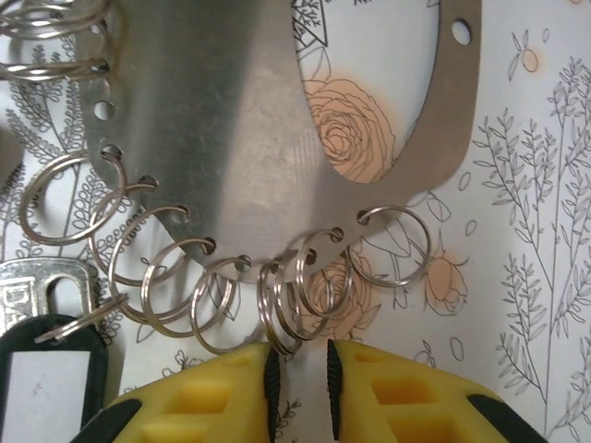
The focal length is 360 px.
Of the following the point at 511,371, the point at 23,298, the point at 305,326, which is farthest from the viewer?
the point at 511,371

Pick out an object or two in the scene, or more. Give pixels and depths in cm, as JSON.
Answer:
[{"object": "black-tagged key", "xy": [46, 378], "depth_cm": 7.6}, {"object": "flat grey metal crescent plate", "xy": [213, 121], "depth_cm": 9.2}, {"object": "silver key", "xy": [37, 278], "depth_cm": 7.7}]

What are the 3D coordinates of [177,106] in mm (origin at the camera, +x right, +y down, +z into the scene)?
(-30, -28, 89)

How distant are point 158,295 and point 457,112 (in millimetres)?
108

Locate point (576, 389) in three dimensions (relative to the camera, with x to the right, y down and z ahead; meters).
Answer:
(0.105, 0.063, 0.134)

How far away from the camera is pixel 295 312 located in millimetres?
97

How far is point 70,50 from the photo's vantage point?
82 millimetres

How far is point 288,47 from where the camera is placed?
10.0cm

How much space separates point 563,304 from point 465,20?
109mm

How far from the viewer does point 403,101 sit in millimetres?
113

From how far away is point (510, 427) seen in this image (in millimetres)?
55

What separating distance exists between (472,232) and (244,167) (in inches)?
3.10

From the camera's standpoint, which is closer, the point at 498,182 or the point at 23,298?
the point at 23,298

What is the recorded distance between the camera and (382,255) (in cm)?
10.8

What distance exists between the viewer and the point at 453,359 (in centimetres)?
11.5

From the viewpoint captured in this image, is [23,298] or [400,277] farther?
[400,277]

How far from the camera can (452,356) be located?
0.115 meters

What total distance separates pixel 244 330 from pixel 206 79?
65mm
